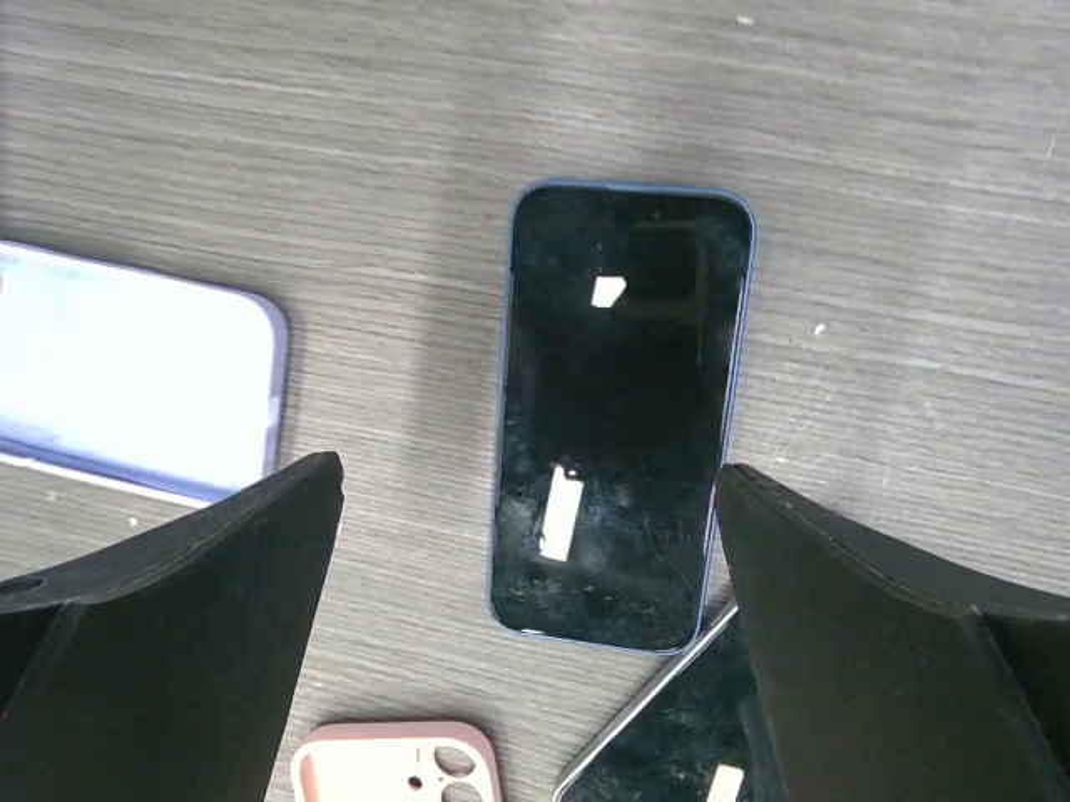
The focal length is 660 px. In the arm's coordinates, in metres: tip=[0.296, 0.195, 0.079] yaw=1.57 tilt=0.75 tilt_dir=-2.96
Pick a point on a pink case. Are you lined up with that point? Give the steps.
Pink case: at (346, 761)
Spot straight below the gripper: (557, 433)
Gap right in the image ≈ -0.079 m
Gap up in the image ≈ -0.129 m
Image right, in the arm's axes = (cos(yaw), sin(yaw)) = (cos(1.57), sin(1.57)) = (0.001, 1.000)
Image up, in the arm's axes = (-sin(yaw), cos(yaw)) = (-1.000, 0.001)
Move = gap right × image right + gap up × image up = -0.079 × (0.001, 1.000) + (-0.129) × (-1.000, 0.001) = (0.129, -0.079) m
Goal = tip + move = (0.296, 0.195) + (0.129, -0.079) = (0.425, 0.116) m
Length of the move = √(0.129² + (-0.079)²) = 0.151 m
Lined up (within 0.02 m)? 0.151 ≥ 0.02, so no
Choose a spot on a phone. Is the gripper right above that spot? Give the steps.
Phone: at (629, 274)
Spot straight below the gripper: (557, 433)
Gap right in the image ≈ 0.021 m
Gap up in the image ≈ 0.049 m
Image right, in the arm's axes = (cos(yaw), sin(yaw)) = (cos(1.57), sin(1.57)) = (0.001, 1.000)
Image up, in the arm's axes = (-sin(yaw), cos(yaw)) = (-1.000, 0.001)
Move = gap right × image right + gap up × image up = 0.021 × (0.001, 1.000) + 0.049 × (-1.000, 0.001) = (-0.049, 0.021) m
Goal = tip + move = (0.296, 0.195) + (-0.049, 0.021) = (0.247, 0.216) m
Length of the move = √((-0.049)² + 0.021²) = 0.053 m
Lined up (within 0.02 m)? 0.053 ≥ 0.02, so no
